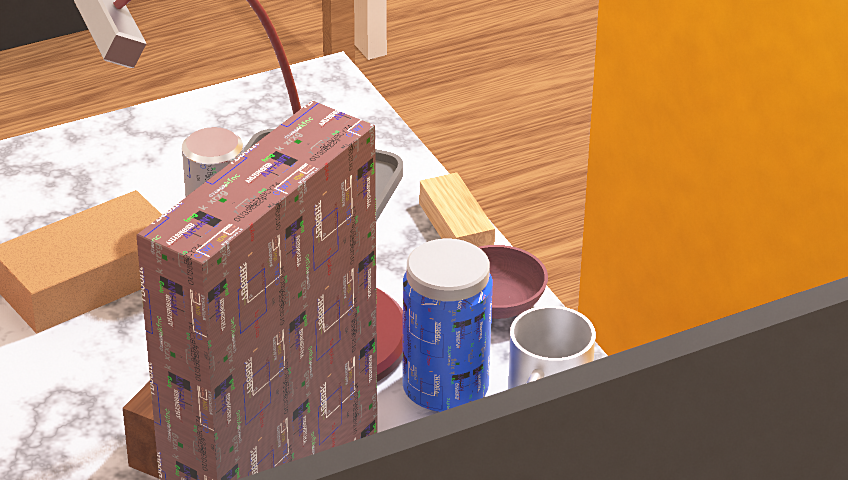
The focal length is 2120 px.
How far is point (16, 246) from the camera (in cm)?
185.5
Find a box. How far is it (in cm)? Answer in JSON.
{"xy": [266, 304], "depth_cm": 149.0}
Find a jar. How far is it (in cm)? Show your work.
Position in the image: (446, 324)
Edges: (403, 325), (490, 325)
Size in pixels = 490 - 403 = 87 px
Physical size: about 7.0 cm
Depth = focal length * physical size / size in pixels = 2120 * 7.0 / 87 = 170.6 cm
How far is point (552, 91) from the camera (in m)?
3.686
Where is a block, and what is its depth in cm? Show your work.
Position in the image: (455, 210)
Edges: (434, 227), (475, 200)
Size in pixels = sqrt((475 - 434)^2 + (227 - 200)^2) = 49 px
Physical size: about 4.5 cm
Depth = focal length * physical size / size in pixels = 2120 * 4.5 / 49 = 194.7 cm
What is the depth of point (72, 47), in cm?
378.6
